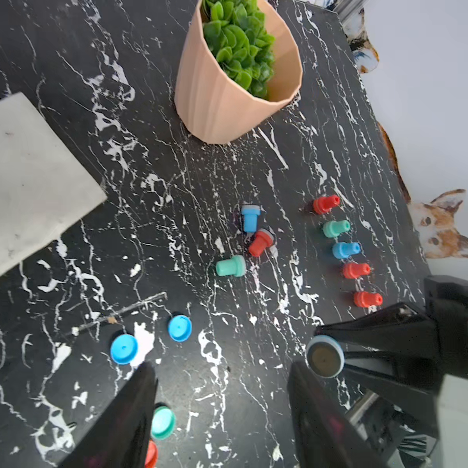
How far across, left or right, is the potted plant seen at (218,106) from the jaws? Use mm. Return JSON. Positive means right.

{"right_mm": -7}

Find how much the potted plant seen at (218,106) is above or below the end effector axis, per the wrist camera. Use mm. Return JSON. Positive means down.

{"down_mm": -70}

how far in front of the tool tip is the potted plant seen at (218,106), along the approach
Use mm. Return JSON.

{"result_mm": 252}

